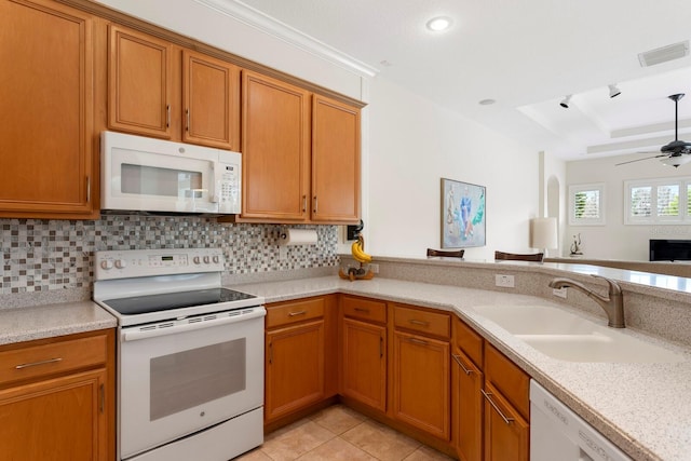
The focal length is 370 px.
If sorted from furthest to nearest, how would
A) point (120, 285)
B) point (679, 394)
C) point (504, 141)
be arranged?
point (504, 141)
point (120, 285)
point (679, 394)

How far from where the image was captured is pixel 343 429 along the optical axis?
2.37 m

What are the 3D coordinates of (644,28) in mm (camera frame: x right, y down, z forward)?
(2232, -1510, 2746)

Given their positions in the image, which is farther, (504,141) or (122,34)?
(504,141)

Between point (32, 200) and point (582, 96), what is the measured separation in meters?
5.72

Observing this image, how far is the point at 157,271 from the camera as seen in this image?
2.20 m

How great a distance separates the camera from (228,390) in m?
1.99

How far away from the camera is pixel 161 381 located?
1755 mm

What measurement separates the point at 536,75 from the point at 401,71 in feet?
4.32

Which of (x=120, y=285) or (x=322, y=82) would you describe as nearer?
(x=120, y=285)

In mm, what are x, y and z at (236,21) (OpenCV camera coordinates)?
(-721, -1392, 2441)

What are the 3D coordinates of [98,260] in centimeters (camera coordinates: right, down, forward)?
(-134, 16, 200)

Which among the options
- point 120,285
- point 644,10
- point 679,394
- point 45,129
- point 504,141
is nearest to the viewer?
point 679,394

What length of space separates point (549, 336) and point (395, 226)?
93.1 inches

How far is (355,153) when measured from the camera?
306 centimetres

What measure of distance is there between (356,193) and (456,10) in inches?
57.9

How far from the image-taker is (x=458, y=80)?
12.1 feet

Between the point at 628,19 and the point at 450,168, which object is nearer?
the point at 628,19

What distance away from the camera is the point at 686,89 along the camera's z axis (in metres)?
4.56

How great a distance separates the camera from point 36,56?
168 cm

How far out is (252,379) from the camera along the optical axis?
2.09 m

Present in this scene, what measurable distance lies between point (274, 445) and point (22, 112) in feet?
7.02

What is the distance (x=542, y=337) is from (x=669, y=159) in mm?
5159
